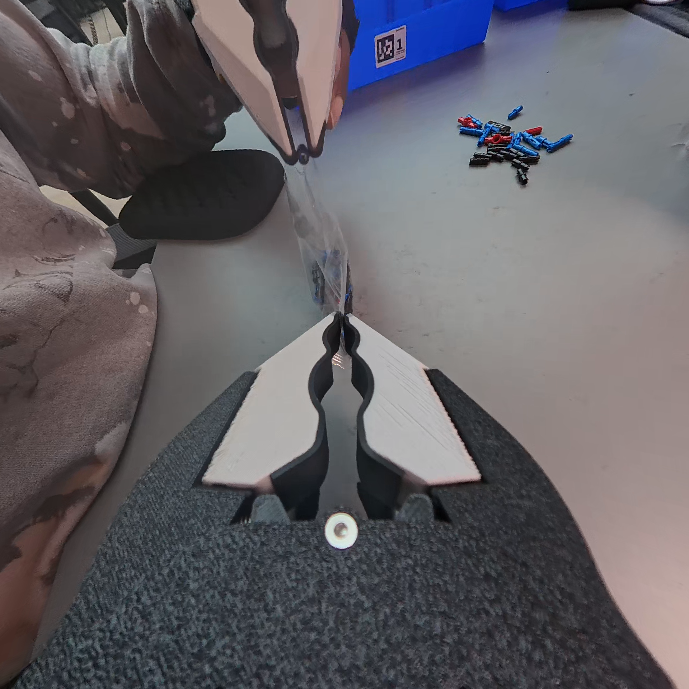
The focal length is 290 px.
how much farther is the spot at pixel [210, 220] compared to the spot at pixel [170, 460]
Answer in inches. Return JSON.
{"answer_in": 8.1}
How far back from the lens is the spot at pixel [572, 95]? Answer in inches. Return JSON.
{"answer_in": 11.5}
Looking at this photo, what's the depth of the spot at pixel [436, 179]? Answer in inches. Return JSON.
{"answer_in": 10.6}
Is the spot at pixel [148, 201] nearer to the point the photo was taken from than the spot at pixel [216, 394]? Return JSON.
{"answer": false}
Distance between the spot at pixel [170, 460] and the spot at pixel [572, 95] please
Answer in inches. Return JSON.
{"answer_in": 17.7}
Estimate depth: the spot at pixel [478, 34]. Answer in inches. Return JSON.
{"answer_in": 14.8}
